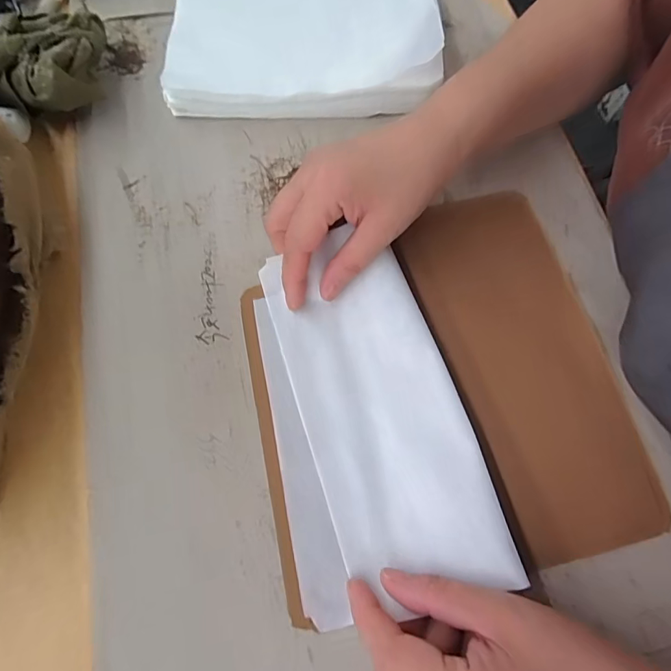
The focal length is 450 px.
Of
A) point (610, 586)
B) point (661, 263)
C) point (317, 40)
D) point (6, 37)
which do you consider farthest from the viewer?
point (317, 40)

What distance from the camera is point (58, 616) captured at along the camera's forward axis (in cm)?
24.0

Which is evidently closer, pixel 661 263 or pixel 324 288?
pixel 661 263

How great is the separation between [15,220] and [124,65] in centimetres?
18.2

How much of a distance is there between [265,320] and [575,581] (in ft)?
0.77

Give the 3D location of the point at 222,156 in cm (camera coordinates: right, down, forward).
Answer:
(-8.6, -13.7, 34.1)

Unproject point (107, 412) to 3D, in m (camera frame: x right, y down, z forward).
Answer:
(-0.138, 0.047, 0.271)

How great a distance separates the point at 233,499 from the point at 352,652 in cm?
10.1

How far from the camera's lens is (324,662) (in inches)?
9.10

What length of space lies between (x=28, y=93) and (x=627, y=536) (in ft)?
1.57

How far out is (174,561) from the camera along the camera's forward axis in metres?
0.25

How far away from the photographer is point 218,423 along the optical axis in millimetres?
273

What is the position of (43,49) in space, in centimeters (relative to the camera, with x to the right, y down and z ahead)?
(-20.6, -20.2, 31.5)

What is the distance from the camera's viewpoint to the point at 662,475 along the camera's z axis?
268 mm

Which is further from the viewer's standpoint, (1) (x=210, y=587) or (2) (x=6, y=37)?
(2) (x=6, y=37)

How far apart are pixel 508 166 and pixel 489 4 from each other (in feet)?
0.58

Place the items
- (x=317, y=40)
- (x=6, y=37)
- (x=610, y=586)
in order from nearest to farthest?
(x=610, y=586) → (x=6, y=37) → (x=317, y=40)

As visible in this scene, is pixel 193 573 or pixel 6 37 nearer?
pixel 193 573

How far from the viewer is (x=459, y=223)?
321mm

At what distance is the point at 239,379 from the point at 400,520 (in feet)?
0.42

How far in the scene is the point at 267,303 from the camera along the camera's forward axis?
0.979 ft

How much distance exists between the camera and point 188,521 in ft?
0.84

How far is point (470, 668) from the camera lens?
0.602ft
